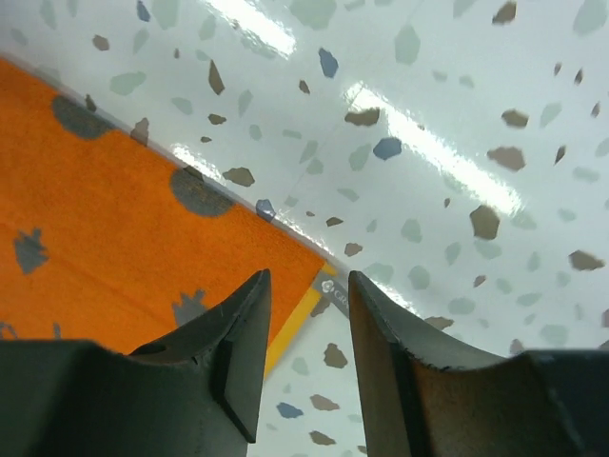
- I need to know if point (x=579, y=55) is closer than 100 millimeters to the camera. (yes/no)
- No
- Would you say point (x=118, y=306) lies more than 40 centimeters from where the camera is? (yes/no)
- No
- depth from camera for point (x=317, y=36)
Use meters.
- 0.200 meters
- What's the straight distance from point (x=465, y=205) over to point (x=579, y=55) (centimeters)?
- 9.2 centimeters
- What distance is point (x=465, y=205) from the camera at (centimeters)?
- 21.4 centimeters
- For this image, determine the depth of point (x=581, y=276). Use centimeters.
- 21.6 centimeters
